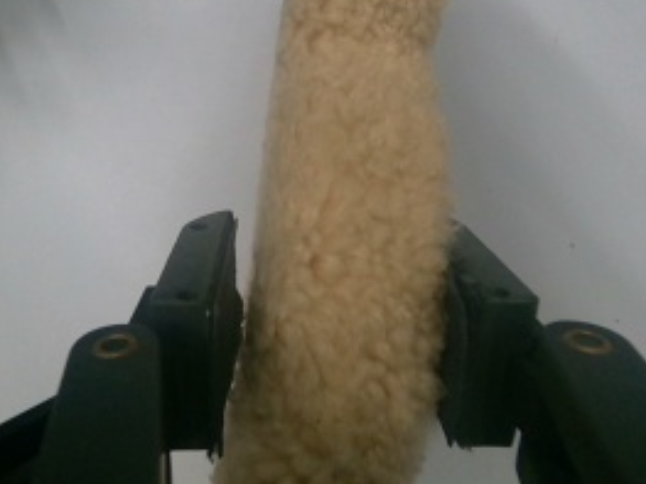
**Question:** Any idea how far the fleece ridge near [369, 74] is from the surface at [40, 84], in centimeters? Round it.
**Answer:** 20 cm

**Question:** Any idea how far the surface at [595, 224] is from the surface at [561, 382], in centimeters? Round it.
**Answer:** 16 cm

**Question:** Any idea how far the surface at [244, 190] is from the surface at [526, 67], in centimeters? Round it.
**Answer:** 13 cm

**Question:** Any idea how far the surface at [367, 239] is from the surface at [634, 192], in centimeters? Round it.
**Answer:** 16 cm

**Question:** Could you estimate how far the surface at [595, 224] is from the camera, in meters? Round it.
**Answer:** 0.21 m

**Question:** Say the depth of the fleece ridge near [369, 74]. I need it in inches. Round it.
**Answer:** 4 in

